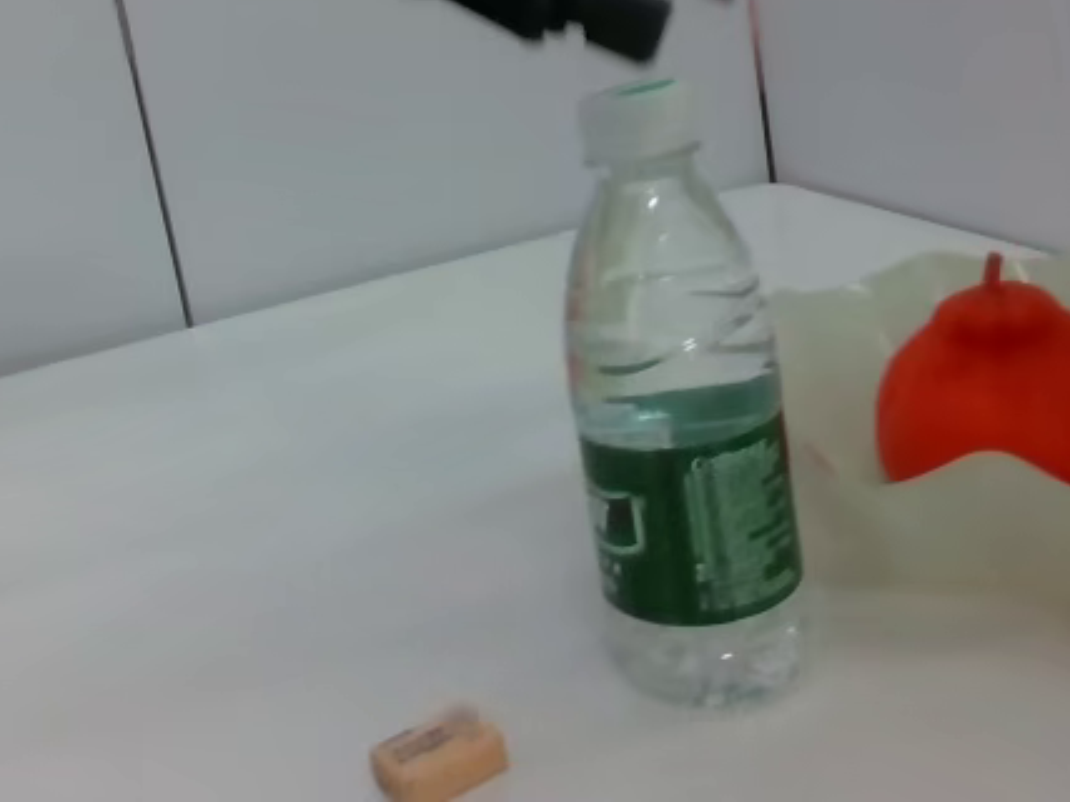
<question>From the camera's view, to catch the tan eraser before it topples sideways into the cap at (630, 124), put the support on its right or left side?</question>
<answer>Right.</answer>
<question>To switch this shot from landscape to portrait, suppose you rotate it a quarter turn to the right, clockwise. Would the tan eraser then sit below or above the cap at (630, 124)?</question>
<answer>Above.</answer>
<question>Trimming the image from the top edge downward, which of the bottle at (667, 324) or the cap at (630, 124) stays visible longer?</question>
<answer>The bottle.</answer>
